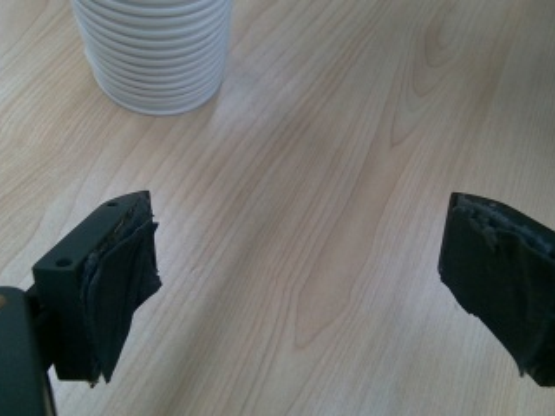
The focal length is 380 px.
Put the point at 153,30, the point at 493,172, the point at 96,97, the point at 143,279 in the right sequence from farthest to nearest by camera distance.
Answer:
1. the point at 493,172
2. the point at 96,97
3. the point at 153,30
4. the point at 143,279

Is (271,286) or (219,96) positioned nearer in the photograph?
(271,286)

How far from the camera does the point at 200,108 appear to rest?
20.4 centimetres

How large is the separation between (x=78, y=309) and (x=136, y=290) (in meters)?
0.021

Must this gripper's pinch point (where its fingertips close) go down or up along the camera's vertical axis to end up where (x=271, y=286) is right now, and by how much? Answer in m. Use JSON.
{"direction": "down", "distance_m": 0.035}

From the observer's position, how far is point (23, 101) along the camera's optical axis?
0.183 meters

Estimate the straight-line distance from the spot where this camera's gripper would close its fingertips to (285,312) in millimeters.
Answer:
76

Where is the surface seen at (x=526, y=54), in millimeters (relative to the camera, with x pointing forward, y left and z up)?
(281, -181, 112)

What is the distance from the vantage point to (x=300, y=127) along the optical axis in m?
0.213

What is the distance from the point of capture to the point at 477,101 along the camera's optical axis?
0.826 feet

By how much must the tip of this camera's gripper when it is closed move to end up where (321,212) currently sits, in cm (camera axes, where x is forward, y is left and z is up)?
(8.4, -1.8, 0.0)

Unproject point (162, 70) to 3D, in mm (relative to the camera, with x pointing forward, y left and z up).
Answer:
(168, 52, 63)

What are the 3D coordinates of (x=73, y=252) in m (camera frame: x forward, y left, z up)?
(0.067, 0.037, -0.008)

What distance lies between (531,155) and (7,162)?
0.973 feet

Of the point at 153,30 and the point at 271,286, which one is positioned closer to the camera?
the point at 153,30

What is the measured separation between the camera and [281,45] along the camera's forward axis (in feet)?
0.767

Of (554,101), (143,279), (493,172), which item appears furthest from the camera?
(554,101)

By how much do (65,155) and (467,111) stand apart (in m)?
0.238

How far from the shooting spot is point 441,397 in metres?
0.174

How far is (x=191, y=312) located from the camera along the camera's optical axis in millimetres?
164

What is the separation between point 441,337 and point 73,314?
0.172m

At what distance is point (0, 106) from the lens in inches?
7.07

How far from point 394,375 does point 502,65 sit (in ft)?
0.746

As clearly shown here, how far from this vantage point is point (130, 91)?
0.181 metres

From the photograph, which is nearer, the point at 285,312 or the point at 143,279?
the point at 143,279

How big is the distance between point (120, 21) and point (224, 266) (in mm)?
111

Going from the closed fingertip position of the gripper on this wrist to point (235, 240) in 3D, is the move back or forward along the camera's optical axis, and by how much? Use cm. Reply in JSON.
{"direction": "forward", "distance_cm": 6.9}
